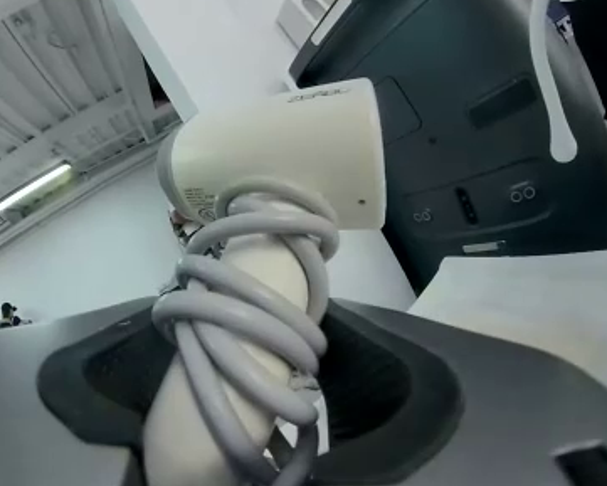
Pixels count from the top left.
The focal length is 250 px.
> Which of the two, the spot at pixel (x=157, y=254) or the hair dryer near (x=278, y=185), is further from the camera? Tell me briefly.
That's the spot at pixel (x=157, y=254).
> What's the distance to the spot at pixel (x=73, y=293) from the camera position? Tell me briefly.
Around 285.7 cm.
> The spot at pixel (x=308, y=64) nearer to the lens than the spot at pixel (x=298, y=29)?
yes
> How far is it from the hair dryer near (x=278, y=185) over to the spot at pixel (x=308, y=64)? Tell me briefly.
The distance is about 53.8 cm.
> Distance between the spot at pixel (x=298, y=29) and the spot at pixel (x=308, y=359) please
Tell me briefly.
It's about 214.9 cm.
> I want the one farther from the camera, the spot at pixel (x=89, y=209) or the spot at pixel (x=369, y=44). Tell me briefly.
That's the spot at pixel (x=89, y=209).
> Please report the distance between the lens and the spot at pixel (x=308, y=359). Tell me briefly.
Somewhere near 8.7 cm.
